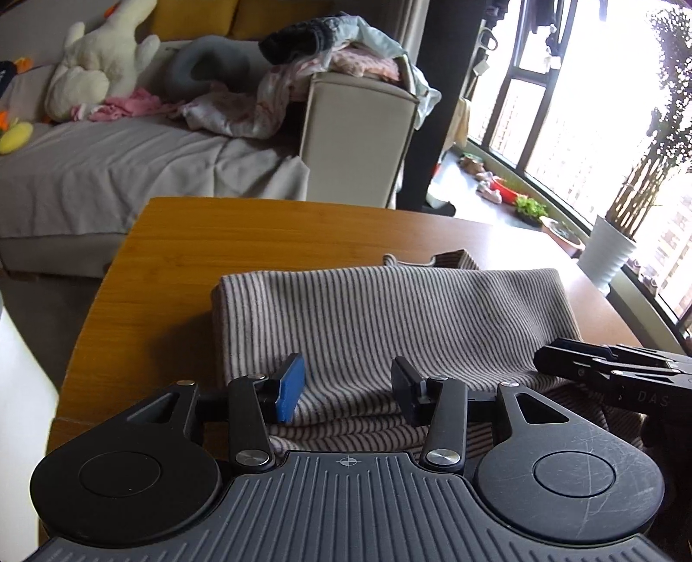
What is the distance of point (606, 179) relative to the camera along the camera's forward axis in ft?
5.51

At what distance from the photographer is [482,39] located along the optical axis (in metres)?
1.18

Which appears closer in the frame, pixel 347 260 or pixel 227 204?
pixel 347 260

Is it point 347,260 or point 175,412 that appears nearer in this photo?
point 175,412

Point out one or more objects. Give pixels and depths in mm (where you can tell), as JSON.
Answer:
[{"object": "wooden table", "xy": [260, 225], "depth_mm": 305}, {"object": "white plush toy", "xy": [100, 74]}, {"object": "grey sofa", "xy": [130, 164], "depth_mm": 587}, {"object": "white plant pot", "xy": [606, 255], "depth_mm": 1346}, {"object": "striped knit garment", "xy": [389, 320], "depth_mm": 173}]

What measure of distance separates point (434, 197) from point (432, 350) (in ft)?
5.45

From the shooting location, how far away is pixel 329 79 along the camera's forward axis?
0.58 metres

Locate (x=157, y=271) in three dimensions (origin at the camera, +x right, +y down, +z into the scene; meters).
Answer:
(-0.152, -0.012, 0.227)

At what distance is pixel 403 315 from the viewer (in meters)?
0.18

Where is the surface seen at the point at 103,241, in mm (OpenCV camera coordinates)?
(-649, -119, 677)

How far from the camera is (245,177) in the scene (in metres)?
0.66

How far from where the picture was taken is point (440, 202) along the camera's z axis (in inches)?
66.57

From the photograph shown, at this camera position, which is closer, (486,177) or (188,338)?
(188,338)

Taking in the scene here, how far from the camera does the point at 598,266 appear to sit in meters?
1.40

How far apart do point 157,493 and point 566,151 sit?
114.68 inches

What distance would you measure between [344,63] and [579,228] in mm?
2091

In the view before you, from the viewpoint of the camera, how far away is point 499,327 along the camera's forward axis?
186 mm

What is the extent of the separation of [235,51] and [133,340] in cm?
113.6
